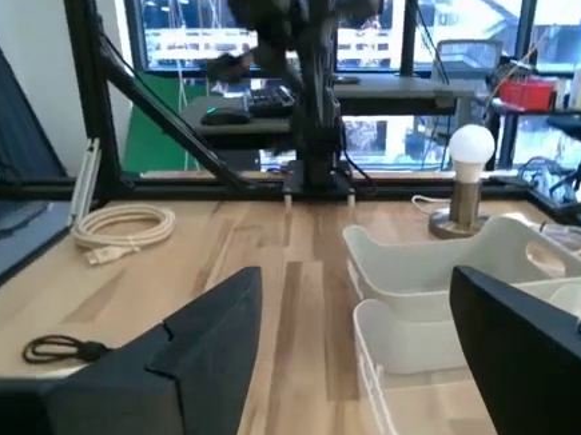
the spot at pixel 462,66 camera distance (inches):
125.1
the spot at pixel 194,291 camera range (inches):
19.2
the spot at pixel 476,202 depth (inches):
23.4
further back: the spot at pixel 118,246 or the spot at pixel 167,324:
spot at pixel 118,246
